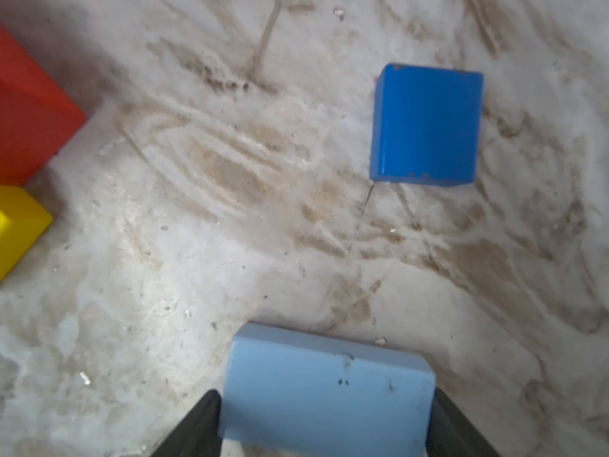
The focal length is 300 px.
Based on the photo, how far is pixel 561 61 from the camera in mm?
99

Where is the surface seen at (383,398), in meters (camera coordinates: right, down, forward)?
(0.023, 0.046, 0.085)

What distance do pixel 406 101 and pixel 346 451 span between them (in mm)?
96

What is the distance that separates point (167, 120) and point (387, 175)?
2.84 inches

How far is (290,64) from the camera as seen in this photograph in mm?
100

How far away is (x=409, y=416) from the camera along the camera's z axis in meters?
0.084

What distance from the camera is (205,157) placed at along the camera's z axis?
0.101 metres

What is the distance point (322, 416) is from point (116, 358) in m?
0.071

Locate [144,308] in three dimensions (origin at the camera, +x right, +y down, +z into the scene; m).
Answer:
(-0.053, 0.025, 0.103)

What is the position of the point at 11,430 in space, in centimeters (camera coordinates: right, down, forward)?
(-9.7, 6.3, 10.6)

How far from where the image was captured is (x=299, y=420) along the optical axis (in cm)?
8.6

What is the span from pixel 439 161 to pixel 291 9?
66mm

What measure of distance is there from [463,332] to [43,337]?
142 millimetres

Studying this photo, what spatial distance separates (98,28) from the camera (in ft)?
0.328

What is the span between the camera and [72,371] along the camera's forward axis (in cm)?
10.5

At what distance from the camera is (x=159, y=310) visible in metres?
0.103

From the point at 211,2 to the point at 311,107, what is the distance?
1.73 inches

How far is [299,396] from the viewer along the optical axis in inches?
3.41
